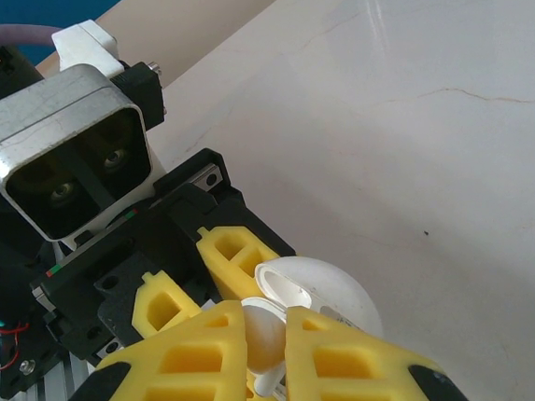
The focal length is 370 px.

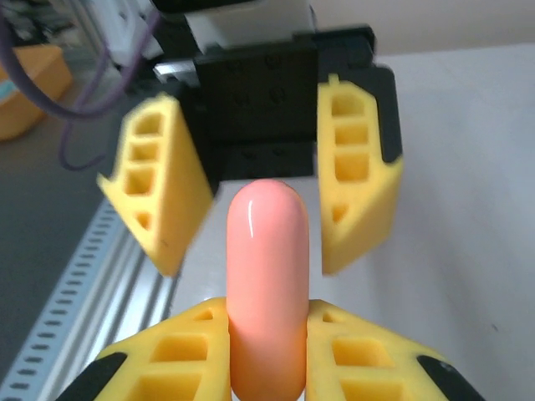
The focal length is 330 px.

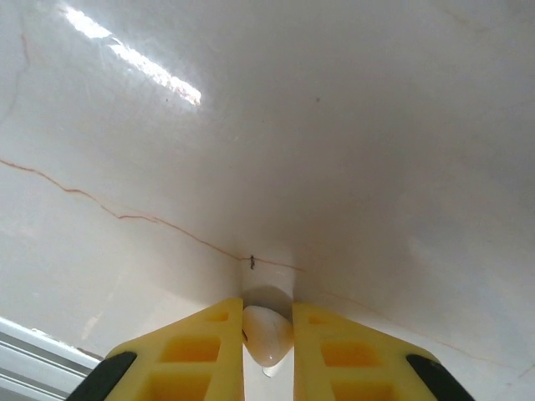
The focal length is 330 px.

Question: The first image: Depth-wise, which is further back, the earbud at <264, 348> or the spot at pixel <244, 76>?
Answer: Comparing the spot at pixel <244, 76> and the earbud at <264, 348>, the more distant object is the spot at pixel <244, 76>.

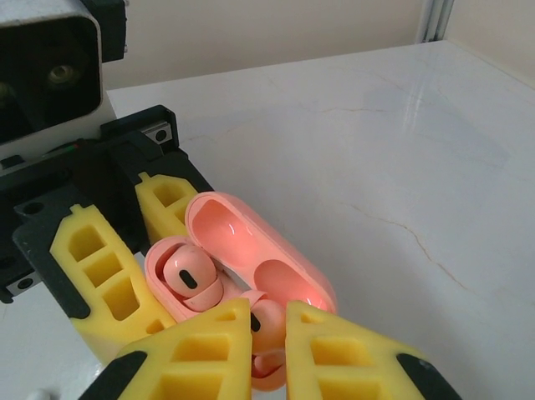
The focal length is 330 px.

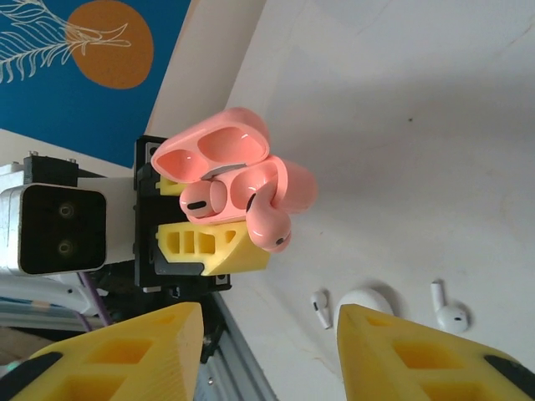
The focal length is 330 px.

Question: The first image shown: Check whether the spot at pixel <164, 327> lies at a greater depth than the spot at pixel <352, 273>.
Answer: No

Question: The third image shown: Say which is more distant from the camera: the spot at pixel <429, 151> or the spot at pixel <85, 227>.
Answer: Comparing the spot at pixel <85, 227> and the spot at pixel <429, 151>, the more distant object is the spot at pixel <85, 227>.

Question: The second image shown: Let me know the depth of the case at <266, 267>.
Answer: The image puts the case at <266, 267> at a depth of 2.9 in.

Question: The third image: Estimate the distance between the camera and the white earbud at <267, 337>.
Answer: From the lens, the white earbud at <267, 337> is about 3.4 in away.

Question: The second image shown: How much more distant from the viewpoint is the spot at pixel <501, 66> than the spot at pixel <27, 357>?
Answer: The distance from the camera to the spot at pixel <501, 66> exceeds that to the spot at pixel <27, 357> by 8.4 in.

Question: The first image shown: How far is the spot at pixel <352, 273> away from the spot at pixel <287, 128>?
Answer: The spot at pixel <287, 128> lies at a distance from the spot at pixel <352, 273> of about 7.4 in.

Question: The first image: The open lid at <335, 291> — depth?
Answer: The z-distance from the camera to the open lid at <335, 291> is 4.3 in.

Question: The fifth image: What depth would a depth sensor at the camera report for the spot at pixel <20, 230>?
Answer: The estimated depth of the spot at pixel <20, 230> from the camera is 5.5 in.

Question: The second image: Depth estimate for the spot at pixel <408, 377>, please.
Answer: From the lens, the spot at pixel <408, 377> is about 2.3 in away.

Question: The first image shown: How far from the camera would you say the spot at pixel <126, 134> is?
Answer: From where the picture was taken, the spot at pixel <126, 134> is about 4.3 in away.

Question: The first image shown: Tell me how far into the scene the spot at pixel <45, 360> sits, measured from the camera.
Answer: The spot at pixel <45, 360> is at a depth of 13.3 in.

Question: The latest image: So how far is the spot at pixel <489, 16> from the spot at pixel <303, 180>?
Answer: A straight line from the spot at pixel <489, 16> to the spot at pixel <303, 180> would be 8.8 in long.

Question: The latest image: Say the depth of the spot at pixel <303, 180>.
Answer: From the look of it, the spot at pixel <303, 180> is 4.9 in from the camera.

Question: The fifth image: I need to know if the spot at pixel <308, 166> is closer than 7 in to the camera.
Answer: No

